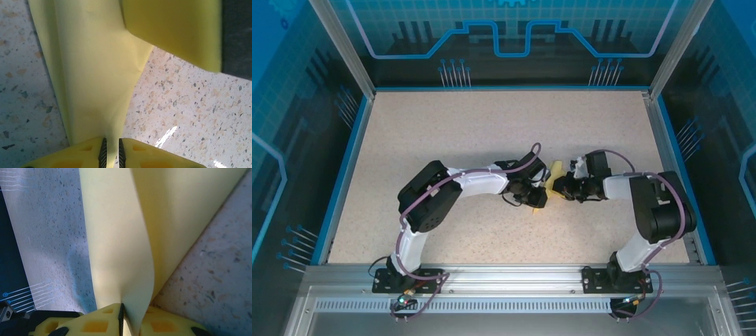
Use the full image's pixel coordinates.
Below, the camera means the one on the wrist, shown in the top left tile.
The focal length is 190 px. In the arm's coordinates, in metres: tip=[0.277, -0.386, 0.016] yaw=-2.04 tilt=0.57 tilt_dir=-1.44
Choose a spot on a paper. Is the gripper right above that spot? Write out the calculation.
Paper: pixel (95, 57)
Going straight down, the gripper lands at: (109, 144)
Gap right in the image ≈ -0.008 m
Gap up in the image ≈ 0.044 m
Image right, in the arm's axes = (cos(yaw), sin(yaw)) = (cos(-2.04), sin(-2.04)) = (-0.452, -0.892)
Image up, in the arm's axes = (-sin(yaw), cos(yaw)) = (0.892, -0.452)
Move = gap right · image right + gap up · image up = -0.008 · (-0.452, -0.892) + 0.044 · (0.892, -0.452) = (0.043, -0.013) m
Goal = tip + move = (0.277, -0.386) + (0.043, -0.013) = (0.320, -0.399) m
Length of the move = √(0.043² + (-0.013)²) = 0.045 m
Lined up (within 0.02 m)? 0.045 ≥ 0.02, so no
